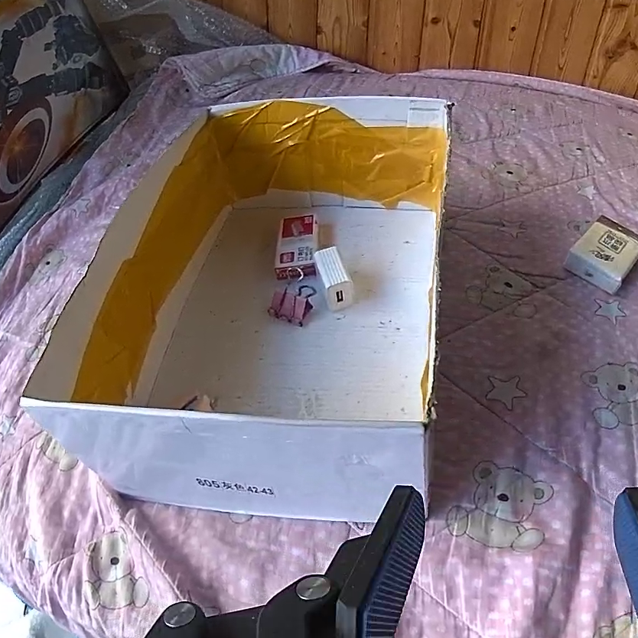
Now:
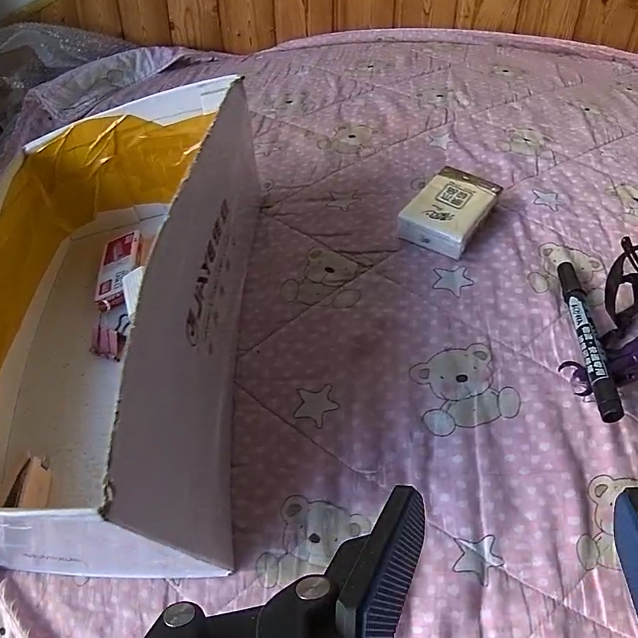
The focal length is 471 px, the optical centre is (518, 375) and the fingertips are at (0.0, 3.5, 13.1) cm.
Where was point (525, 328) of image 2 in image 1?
out of view
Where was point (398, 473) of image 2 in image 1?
[575, 453]
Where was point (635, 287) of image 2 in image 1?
out of view
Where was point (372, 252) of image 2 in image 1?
[543, 276]
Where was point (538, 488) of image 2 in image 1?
out of view
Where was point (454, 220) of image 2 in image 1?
[614, 262]
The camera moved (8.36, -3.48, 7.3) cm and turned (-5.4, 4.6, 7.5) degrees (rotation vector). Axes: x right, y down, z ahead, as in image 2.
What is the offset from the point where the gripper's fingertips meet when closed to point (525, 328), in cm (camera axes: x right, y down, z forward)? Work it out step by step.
Same point in image 1: out of view, so can't triangulate
Estimated depth ~ 31.4 cm
Right of the camera = (x - centre x) * depth / focal length = (525 - 518) * 31.4 / 471 = 0.5 cm
Down from the camera = (y - centre y) * depth / focal length = (328 - 375) * 31.4 / 471 = -3.1 cm
From the fingertips = (right, down, depth) - fingertips = (0.5, -3.1, 31.4) - (0.0, 3.5, 13.1) = (0.5, -6.6, 18.3) cm
Between the fingers? no
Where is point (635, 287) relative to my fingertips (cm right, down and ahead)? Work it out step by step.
Same point in image 1: out of view, so can't triangulate
Estimated depth ~ 30.1 cm
Right of the camera ~ 7.8 cm
Down from the camera ~ -5.8 cm
From the fingertips = (right, down, depth) - fingertips = (7.8, -5.8, 30.1) - (0.0, 3.5, 13.1) = (7.8, -9.3, 17.0) cm
Between the fingers? no
